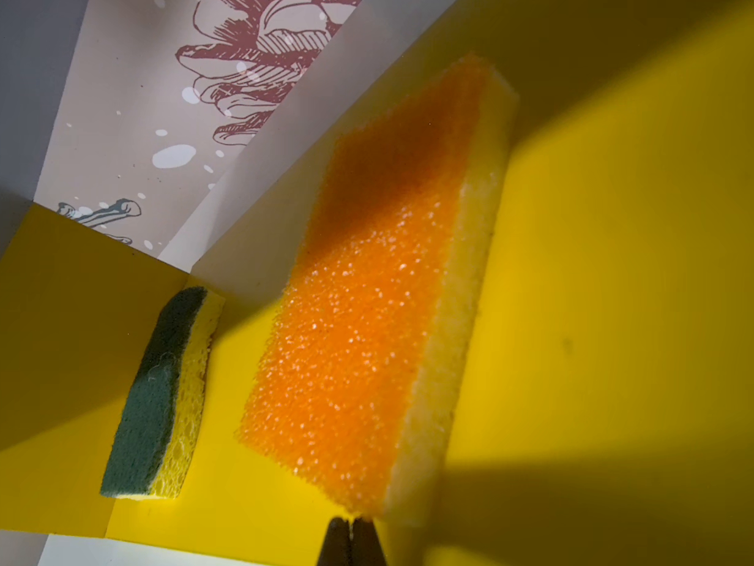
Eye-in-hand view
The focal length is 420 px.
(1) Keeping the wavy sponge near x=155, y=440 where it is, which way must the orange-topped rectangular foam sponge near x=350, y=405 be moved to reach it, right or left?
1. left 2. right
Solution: 1
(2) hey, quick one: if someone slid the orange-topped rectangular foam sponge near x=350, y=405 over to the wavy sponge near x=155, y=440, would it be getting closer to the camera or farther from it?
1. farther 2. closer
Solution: 1
